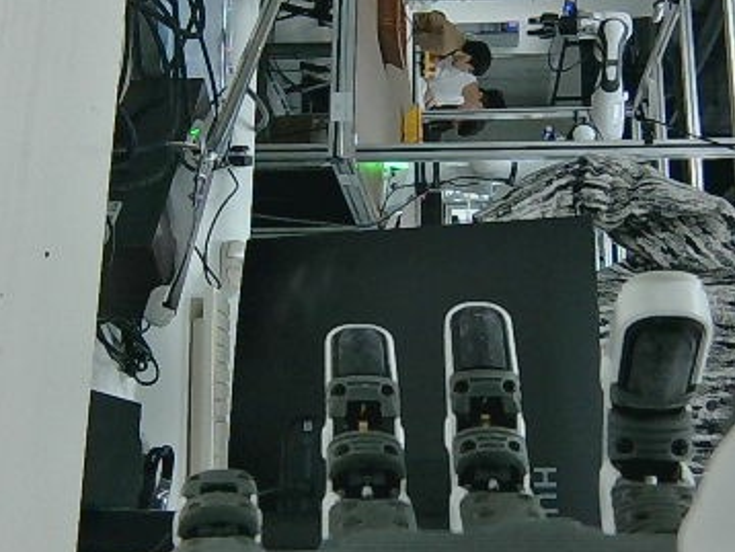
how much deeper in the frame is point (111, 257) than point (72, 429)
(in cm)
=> Close to 16.9 cm.
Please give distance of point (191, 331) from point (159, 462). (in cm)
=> 21.0 cm or so.
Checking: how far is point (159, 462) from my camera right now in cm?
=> The camera is 91.2 cm from point (159, 462).
